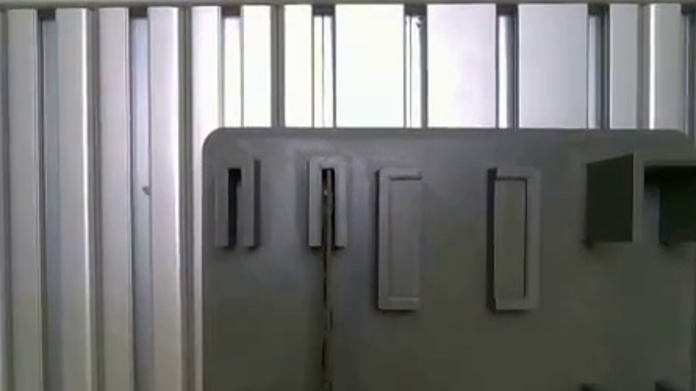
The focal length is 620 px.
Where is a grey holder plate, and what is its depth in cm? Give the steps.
Position in the image: (487, 319)
Edges: (204, 325), (691, 340)
Span in pixels = √((691 - 204)² + (340 - 325)²) = 487 px
True span ≈ 20.8 cm
Depth = focal length × true span / span in pixels = 620 × 20.8 / 487 = 26.5 cm
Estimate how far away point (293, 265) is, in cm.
26.0
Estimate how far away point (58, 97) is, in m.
0.27
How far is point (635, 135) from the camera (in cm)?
25.9
